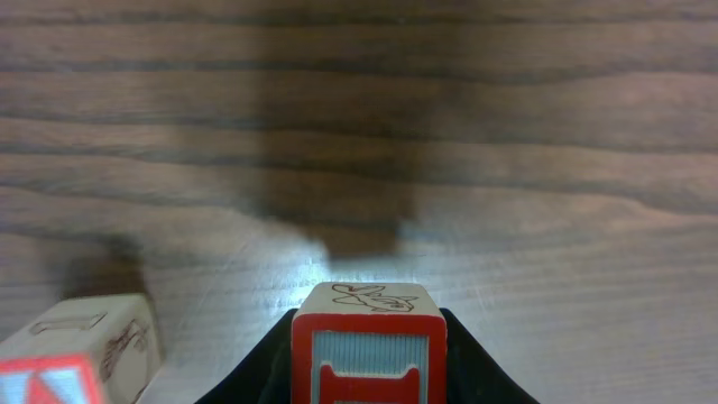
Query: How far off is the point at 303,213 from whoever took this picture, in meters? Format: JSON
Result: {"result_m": 0.118}
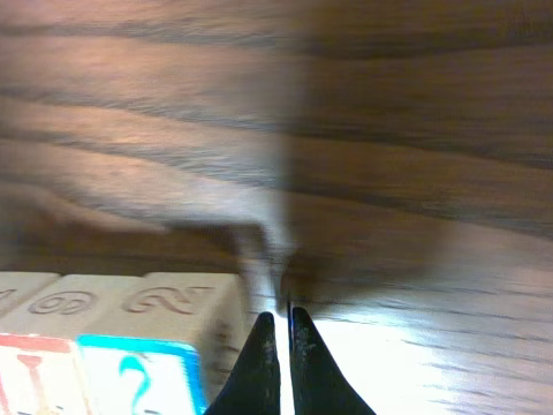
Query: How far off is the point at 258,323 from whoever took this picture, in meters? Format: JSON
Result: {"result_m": 0.085}
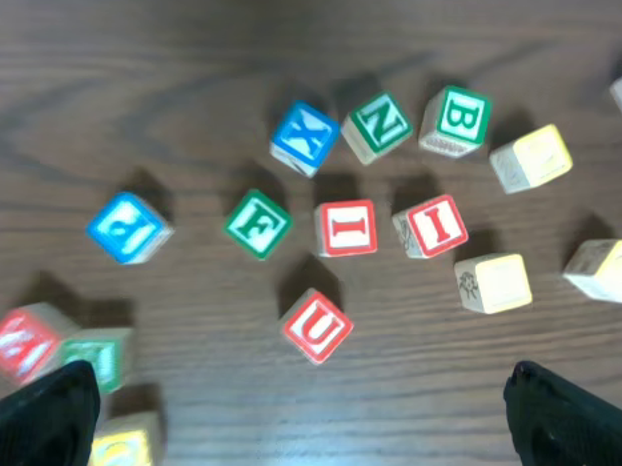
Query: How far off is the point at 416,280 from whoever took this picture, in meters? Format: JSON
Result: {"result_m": 0.283}
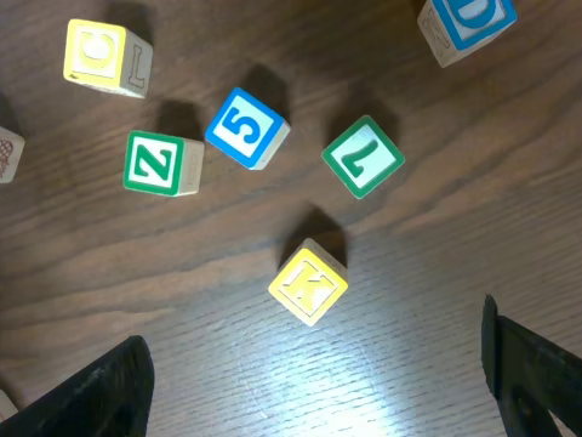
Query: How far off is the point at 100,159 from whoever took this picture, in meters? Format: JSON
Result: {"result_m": 0.236}
